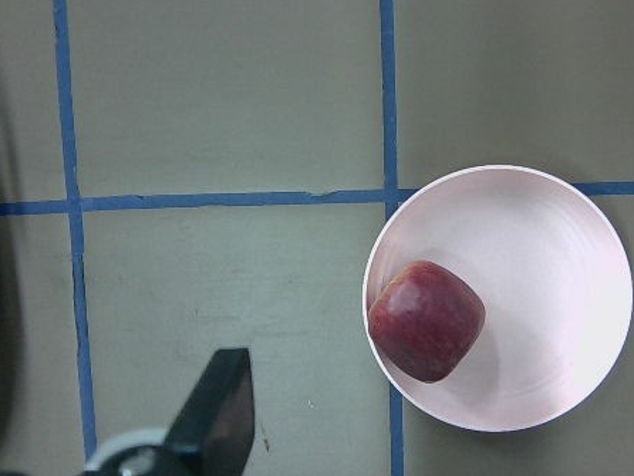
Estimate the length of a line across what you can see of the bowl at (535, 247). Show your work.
True size ≈ 19.6 cm
Edges: (497, 165), (497, 431)
Size in the image = 431 - 165 = 266 px
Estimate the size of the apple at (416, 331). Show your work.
True size ≈ 7.1 cm
Edges: (393, 361), (458, 279)
Size in the image = sqrt((458 - 393)^2 + (361 - 279)^2) = 105 px
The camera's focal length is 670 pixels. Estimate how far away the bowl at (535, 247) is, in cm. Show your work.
Depth = focal length * true size / size in the image = 670 * 19.6 / 266 = 49.4 cm
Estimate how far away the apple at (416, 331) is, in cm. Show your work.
Depth = focal length * true size / size in the image = 670 * 7.1 / 105 = 45.3 cm
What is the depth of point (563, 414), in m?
0.522
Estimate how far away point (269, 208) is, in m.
0.503
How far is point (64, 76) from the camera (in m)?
0.492
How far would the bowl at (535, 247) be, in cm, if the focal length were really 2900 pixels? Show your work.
Depth = focal length * true size / size in the image = 2900 * 19.6 / 266 = 213.7 cm
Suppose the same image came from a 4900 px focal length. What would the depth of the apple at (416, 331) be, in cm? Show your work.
Depth = focal length * true size / size in the image = 4900 * 7.1 / 105 = 331.3 cm
